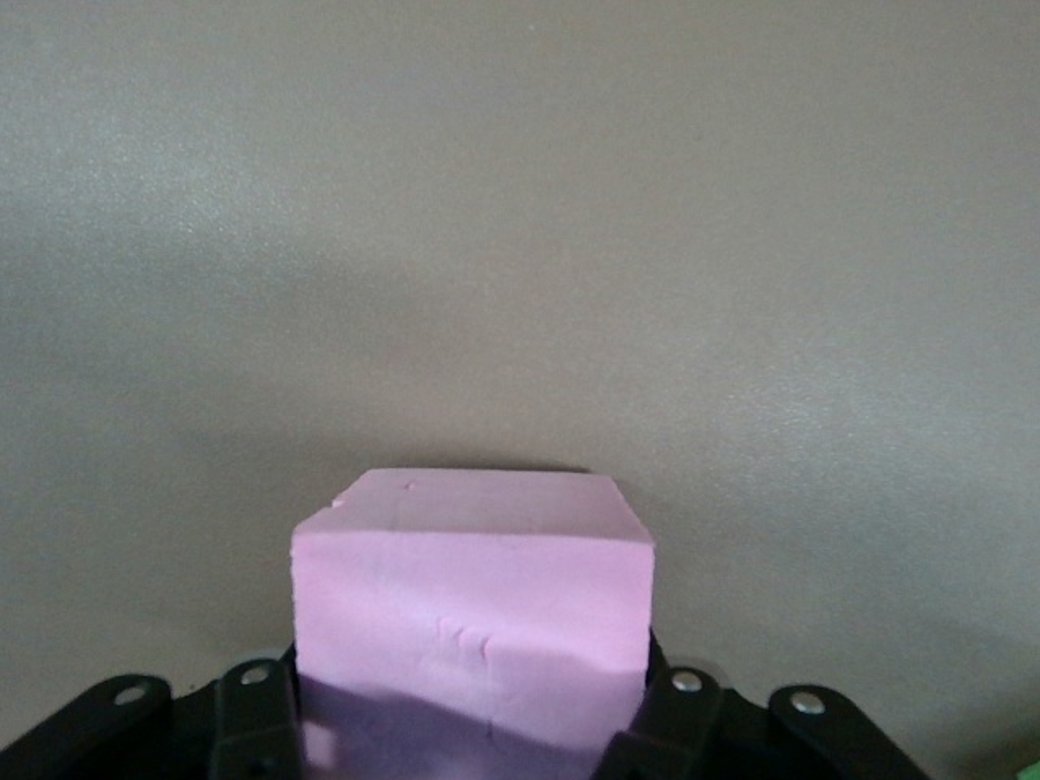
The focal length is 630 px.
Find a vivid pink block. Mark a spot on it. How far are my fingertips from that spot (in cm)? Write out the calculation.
Where the fingertips would meet: at (485, 635), depth ≈ 16.4 cm
Vivid pink block: at (475, 602), depth ≈ 10.8 cm
Forward = object depth - fingertip depth = 10.8 - 16.4 = -5.6 cm
Right of the fingertips ≈ 0.2 cm
Down from the fingertips ≈ -2.7 cm
Straight-line distance = √(forward² + right² + down²) = √((-5.6)² + 0.2² + (-2.7)²) = 6.2 cm
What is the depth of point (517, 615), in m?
0.11
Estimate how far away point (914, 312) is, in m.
0.17
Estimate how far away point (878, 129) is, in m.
0.17
